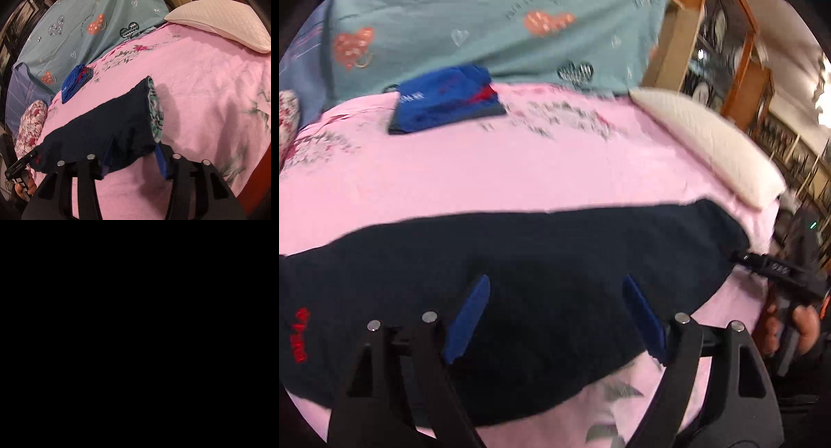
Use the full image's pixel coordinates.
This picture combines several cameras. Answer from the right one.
[INFO] less depth (the pink bedspread seen at 520,172 vs the white pillow seen at 710,145): the pink bedspread
[INFO] depth to the folded blue garment seen at 445,100: 31 cm
[INFO] the surface at 670,96 camera distance: 68 cm
[INFO] the surface at 564,134 depth (from camera): 41 cm
[INFO] distance from camera to the surface at 466,103: 34 cm
[INFO] the surface at 493,148 distance from the folded blue garment seen at 445,100: 15 cm
[INFO] the pink bedspread seen at 520,172–the white pillow seen at 710,145 distance: 62 cm
